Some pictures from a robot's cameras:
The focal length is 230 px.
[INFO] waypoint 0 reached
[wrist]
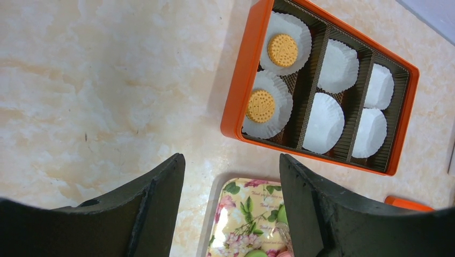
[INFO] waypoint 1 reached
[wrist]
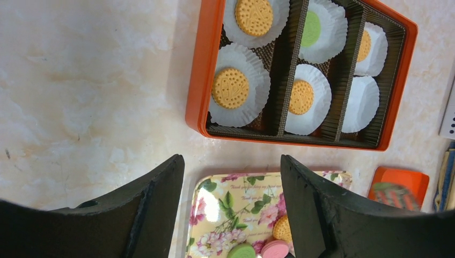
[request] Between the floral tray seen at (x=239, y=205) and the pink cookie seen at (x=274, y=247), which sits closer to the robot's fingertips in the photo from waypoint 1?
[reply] the floral tray
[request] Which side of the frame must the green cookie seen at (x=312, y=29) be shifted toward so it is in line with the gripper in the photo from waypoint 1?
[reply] left
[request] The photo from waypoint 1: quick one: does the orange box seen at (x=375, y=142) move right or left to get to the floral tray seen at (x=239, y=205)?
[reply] left
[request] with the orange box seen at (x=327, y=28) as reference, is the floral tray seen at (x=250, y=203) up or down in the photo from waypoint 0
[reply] down
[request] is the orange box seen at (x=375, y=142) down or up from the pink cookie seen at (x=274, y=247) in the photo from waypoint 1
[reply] up
